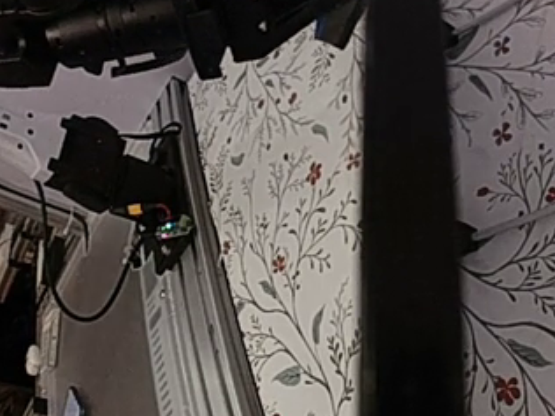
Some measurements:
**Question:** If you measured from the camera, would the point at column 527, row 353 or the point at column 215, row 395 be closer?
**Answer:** point at column 527, row 353

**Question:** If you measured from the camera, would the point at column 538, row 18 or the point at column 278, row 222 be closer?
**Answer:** point at column 538, row 18

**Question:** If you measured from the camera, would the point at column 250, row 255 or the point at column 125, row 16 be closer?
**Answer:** point at column 125, row 16

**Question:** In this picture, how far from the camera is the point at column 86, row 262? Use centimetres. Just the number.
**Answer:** 92.3

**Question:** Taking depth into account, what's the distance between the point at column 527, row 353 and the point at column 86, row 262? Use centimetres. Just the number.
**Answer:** 77.5

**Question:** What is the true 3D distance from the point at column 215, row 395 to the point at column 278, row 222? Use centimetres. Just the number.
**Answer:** 15.9

